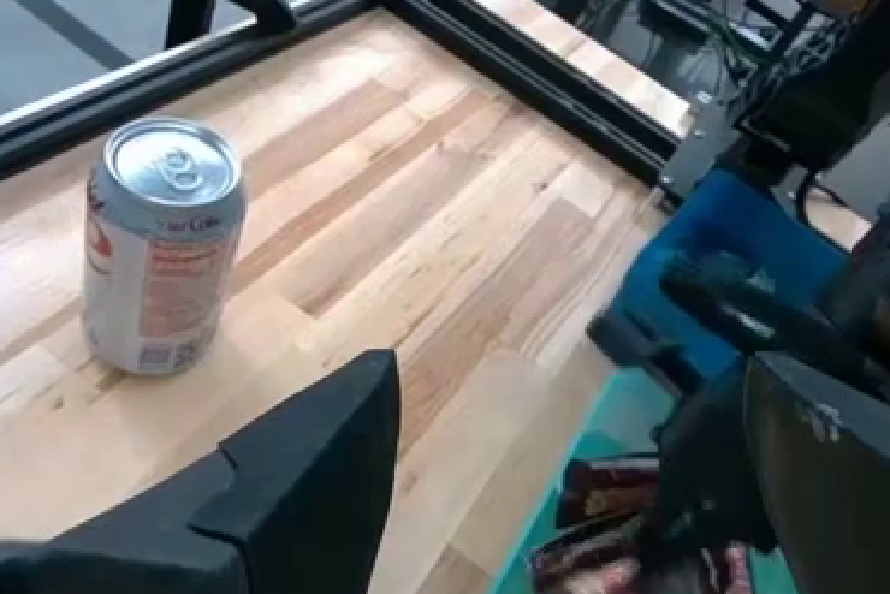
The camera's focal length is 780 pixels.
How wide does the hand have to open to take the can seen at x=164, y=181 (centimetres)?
6.2 cm

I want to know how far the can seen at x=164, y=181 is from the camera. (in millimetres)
325 mm

